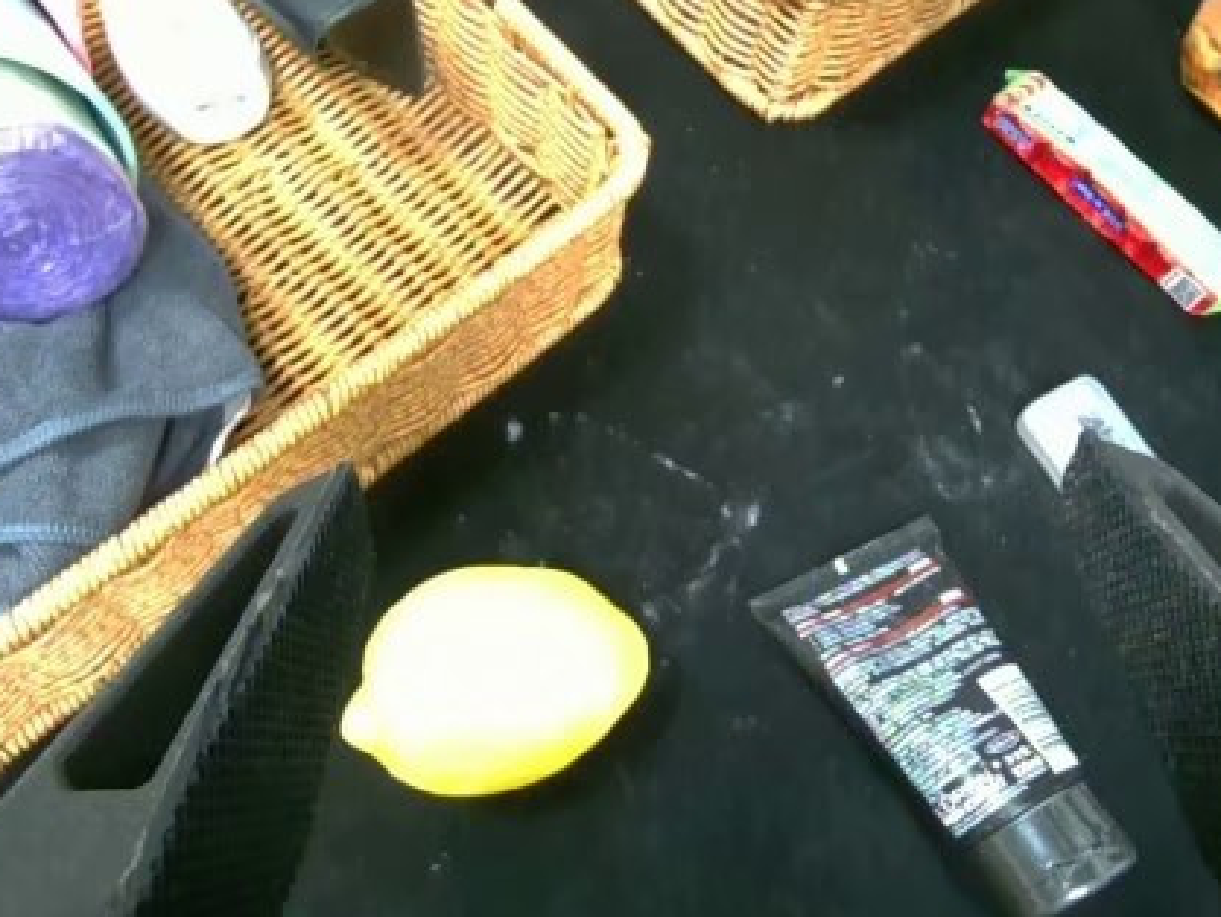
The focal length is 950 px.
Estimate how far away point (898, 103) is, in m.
0.419
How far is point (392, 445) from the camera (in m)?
0.317
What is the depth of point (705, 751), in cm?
31.1
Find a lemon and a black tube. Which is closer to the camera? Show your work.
Lemon: at (503, 652), depth ≈ 26.0 cm
Black tube: at (880, 623), depth ≈ 31.8 cm
Compare the depths: 26.0 < 31.8
Closer to the camera: lemon
